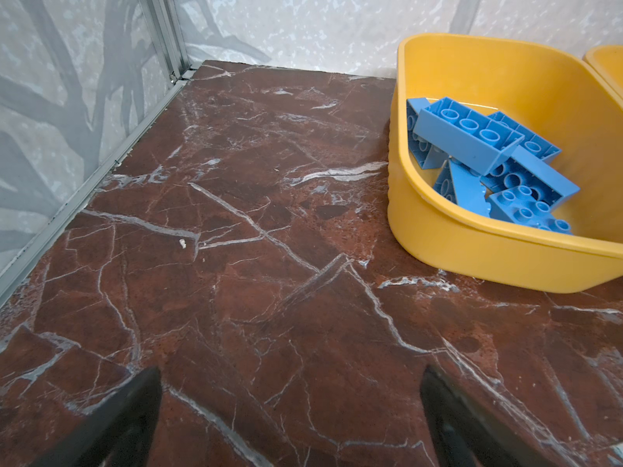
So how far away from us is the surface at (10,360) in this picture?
Approx. 0.14 m
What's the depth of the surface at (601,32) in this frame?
Approx. 0.33 m
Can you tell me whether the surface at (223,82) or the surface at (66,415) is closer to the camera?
The surface at (66,415)
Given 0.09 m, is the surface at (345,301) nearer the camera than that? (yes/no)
No
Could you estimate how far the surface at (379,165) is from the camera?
Approx. 0.26 m
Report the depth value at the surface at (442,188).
Approx. 0.22 m
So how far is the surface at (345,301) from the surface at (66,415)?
Approx. 0.17 m
